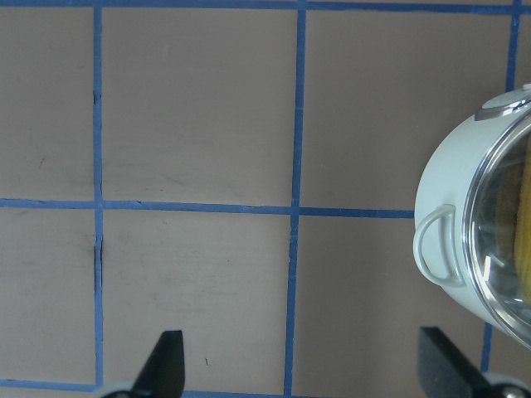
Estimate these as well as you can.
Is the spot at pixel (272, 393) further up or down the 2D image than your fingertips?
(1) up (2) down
2
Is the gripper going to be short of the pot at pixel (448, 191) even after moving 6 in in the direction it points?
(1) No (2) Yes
2
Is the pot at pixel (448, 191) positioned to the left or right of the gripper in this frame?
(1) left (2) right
2
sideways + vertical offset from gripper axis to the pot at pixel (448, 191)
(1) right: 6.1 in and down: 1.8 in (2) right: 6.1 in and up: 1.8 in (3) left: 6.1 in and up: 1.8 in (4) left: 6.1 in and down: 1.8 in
2
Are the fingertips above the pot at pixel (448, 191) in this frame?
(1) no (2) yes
1
